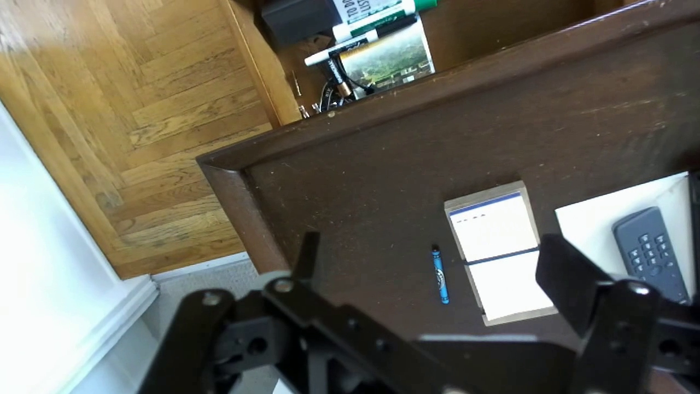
the dark reddish-brown wooden side table at pixel (350, 192) distance from viewpoint:
0.44 meters.
the slim blue crayon at pixel (440, 276) range from camera:
0.46 meters.
point (383, 52) depth (from camera):
0.47 meters.
sensor-to-point (440, 367) distance:
0.08 meters.
more distant of point (466, 211) / point (159, 325):
Point (159, 325).
which farther point (195, 127) vs point (512, 252):
Point (195, 127).
